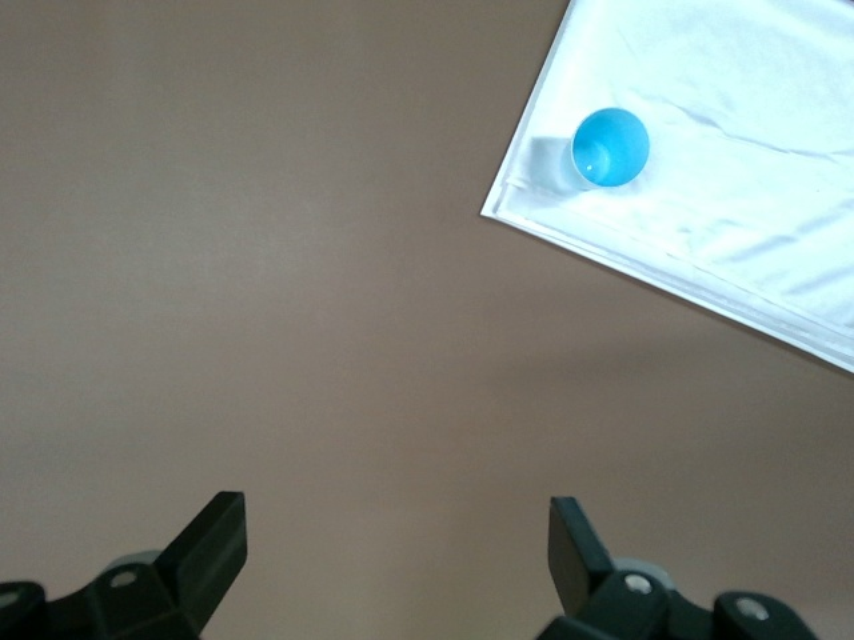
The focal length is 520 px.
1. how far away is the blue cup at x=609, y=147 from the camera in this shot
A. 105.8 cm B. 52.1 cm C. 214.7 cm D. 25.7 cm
B. 52.1 cm
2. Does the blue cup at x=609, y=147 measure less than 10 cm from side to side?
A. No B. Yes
B. Yes
